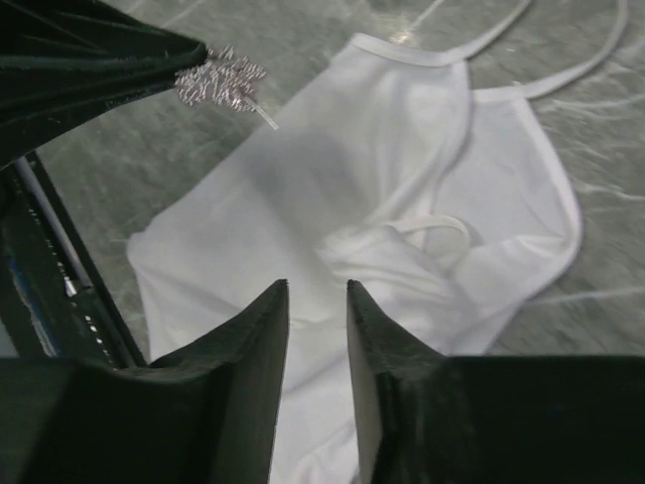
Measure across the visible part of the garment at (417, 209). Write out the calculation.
True size ≈ 19.4 cm
Edges: (303, 89), (515, 311)
Apparent size = √((515 - 303)² + (311 - 89)²) = 307 px
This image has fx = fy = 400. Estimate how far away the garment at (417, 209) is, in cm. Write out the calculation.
Distance from the camera = focal length × true size / apparent size = 400 × 19.4 / 307 = 25.3 cm
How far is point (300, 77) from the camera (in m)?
0.27
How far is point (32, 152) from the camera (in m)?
0.39
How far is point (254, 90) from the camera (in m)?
0.17
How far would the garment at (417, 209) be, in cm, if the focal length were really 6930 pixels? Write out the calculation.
Distance from the camera = focal length × true size / apparent size = 6930 × 19.4 / 307 = 437.9 cm
